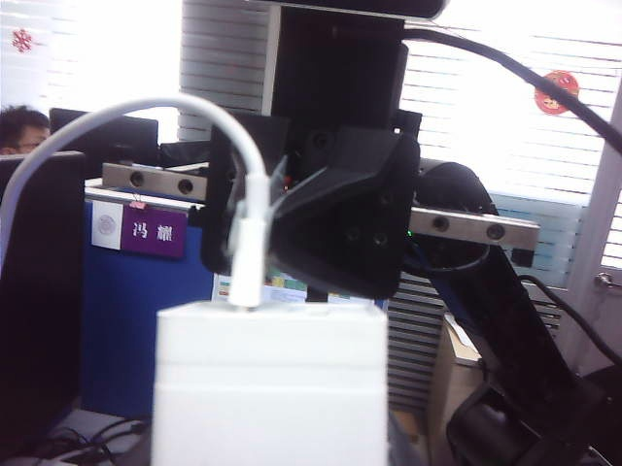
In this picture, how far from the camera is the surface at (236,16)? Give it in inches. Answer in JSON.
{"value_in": 63.9}
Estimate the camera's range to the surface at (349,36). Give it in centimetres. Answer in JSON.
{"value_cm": 17.1}
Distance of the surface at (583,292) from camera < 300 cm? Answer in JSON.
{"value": true}
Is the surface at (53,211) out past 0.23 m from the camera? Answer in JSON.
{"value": true}
